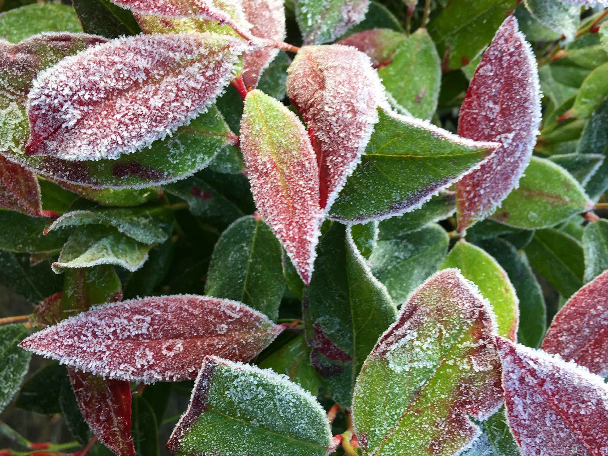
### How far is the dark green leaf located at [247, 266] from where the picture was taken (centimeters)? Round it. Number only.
24

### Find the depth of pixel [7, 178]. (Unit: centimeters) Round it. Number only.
21

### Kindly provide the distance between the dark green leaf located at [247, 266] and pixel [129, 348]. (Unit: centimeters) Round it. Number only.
5

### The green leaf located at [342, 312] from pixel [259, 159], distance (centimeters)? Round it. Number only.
6

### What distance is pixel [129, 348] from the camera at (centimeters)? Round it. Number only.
20

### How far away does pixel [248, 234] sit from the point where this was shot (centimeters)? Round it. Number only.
24

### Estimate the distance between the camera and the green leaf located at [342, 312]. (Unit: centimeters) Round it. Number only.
21

